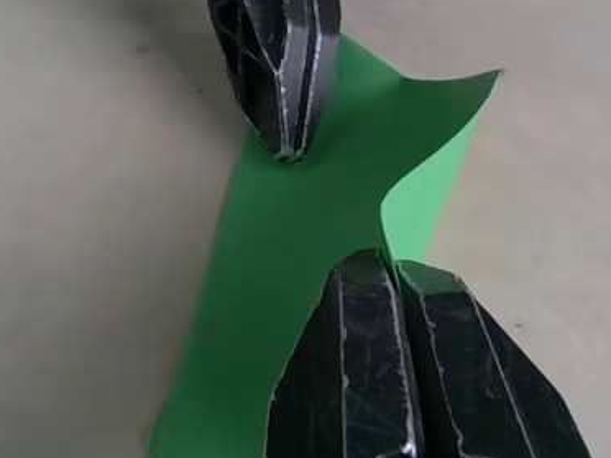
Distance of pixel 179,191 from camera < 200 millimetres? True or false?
True
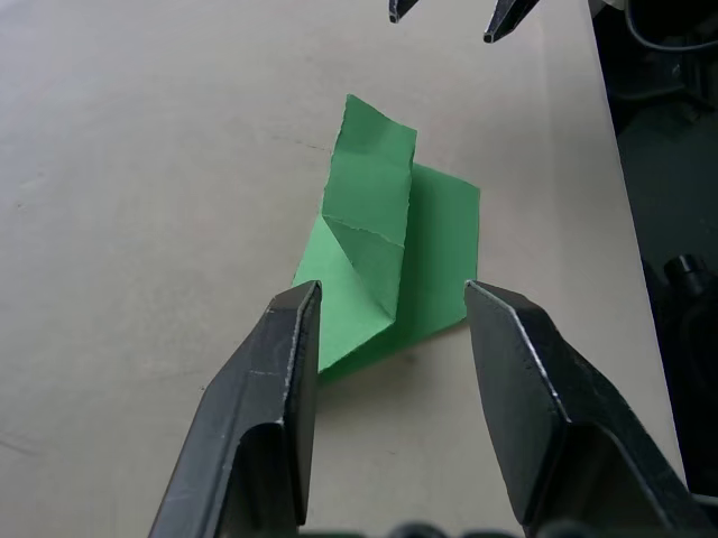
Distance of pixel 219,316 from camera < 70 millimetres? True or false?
False
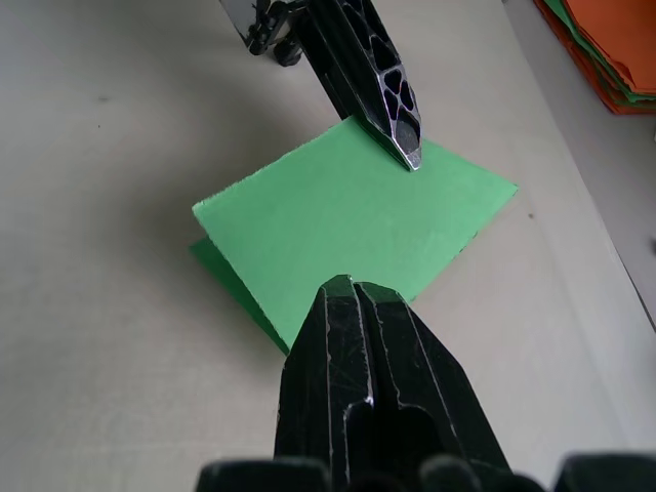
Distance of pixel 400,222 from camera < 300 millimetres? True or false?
True
